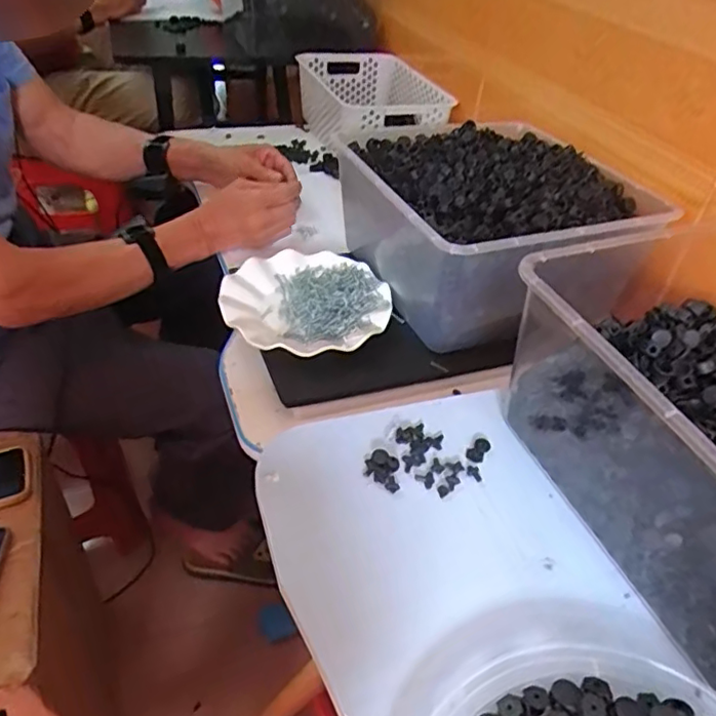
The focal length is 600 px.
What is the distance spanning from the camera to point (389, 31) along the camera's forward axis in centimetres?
121.6

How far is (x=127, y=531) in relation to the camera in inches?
42.75

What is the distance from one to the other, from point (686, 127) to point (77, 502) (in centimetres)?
120.9

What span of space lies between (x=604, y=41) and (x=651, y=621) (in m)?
0.633

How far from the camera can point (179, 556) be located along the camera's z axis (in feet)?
3.627

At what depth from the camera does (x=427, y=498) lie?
435 millimetres

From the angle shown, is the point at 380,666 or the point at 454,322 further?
the point at 454,322

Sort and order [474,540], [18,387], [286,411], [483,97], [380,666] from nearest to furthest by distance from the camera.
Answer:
[380,666] → [474,540] → [286,411] → [18,387] → [483,97]

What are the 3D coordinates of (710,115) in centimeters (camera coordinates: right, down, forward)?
(34.6, -23.8, 59.2)

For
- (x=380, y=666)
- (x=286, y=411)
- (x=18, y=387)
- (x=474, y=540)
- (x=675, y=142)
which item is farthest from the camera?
(x=18, y=387)

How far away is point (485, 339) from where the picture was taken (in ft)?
2.134

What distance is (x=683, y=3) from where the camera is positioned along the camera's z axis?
59.4 centimetres

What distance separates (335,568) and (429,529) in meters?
0.071

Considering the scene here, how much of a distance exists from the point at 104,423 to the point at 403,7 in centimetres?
92.1

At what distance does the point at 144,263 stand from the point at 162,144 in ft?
0.887

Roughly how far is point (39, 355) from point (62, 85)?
0.818 m

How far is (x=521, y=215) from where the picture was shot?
607 millimetres

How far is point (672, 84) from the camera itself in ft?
2.058

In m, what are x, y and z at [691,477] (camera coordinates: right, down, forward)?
(0.233, 0.083, 0.421)

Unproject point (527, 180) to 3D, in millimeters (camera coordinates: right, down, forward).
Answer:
(189, -198, 672)

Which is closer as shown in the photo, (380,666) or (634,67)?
(380,666)

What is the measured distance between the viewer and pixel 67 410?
0.798 metres
